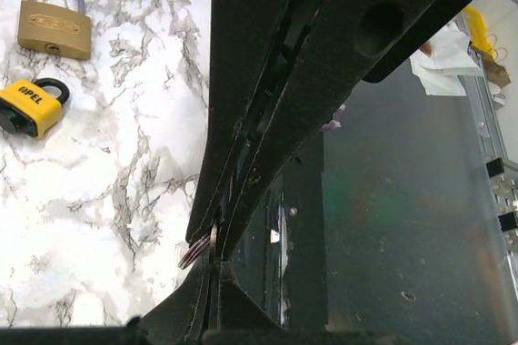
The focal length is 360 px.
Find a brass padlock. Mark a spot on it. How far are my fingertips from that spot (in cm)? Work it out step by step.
Where the fingertips would meet: pixel (214, 267), depth ≈ 14.9 cm
Brass padlock: pixel (52, 29), depth ≈ 35.8 cm
Forward = object depth - fingertip depth = 35.8 - 14.9 = 20.9 cm
Right of the fingertips ≈ -17.4 cm
Down from the fingertips ≈ -21.5 cm
Distance = √(forward² + right² + down²) = √(20.9² + (-17.4)² + (-21.5)²) = 34.7 cm
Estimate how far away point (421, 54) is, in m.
0.68
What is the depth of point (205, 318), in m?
0.09
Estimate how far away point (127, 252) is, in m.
0.33
